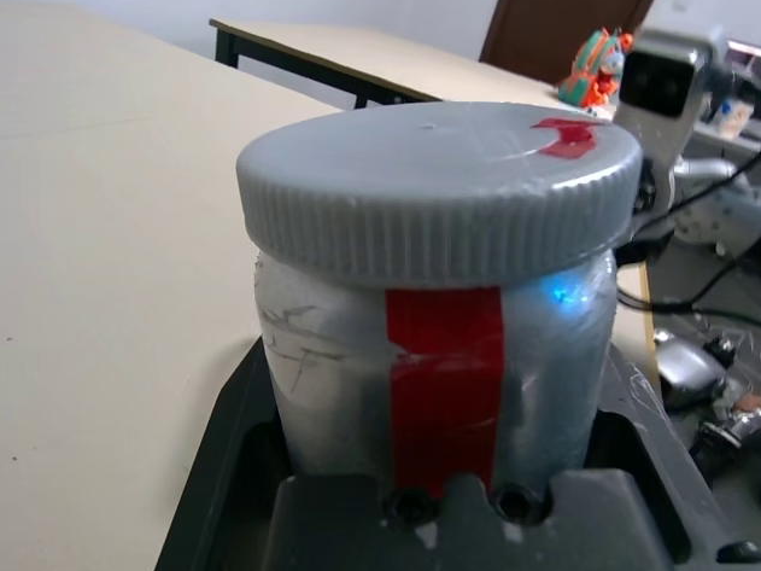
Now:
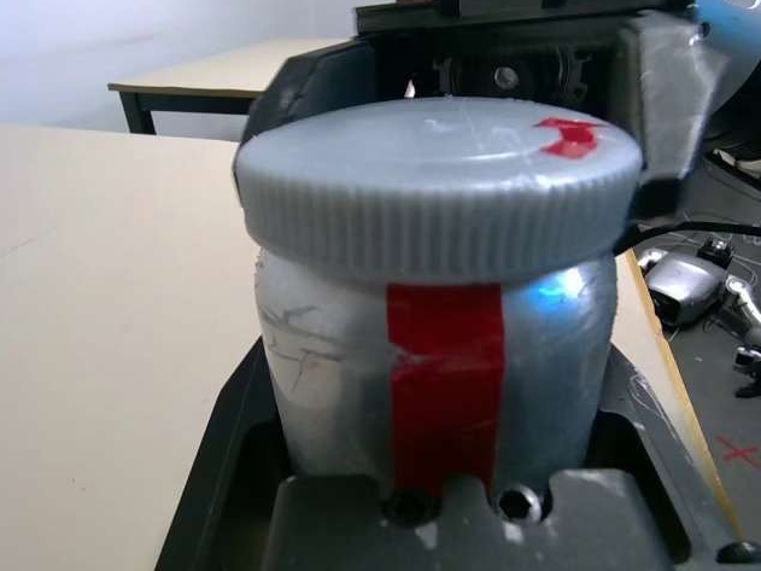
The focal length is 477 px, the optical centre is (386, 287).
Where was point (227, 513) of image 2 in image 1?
on the gripper
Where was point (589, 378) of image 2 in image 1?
on the gripper
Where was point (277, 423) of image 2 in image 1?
on the gripper
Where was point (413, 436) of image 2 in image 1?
on the gripper
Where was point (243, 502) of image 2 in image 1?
on the gripper
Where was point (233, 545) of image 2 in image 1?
on the gripper
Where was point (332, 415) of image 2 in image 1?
on the gripper
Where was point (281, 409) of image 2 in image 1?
on the gripper
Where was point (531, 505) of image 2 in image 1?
on the gripper
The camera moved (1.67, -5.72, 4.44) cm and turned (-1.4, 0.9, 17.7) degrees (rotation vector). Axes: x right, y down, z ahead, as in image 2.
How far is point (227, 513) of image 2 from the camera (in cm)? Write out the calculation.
In image 1: it moves with the camera, so can't triangulate
Estimated depth ~ 6.9 cm
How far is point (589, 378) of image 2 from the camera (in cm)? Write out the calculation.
In image 1: it moves with the camera, so can't triangulate
Estimated depth ~ 7.2 cm
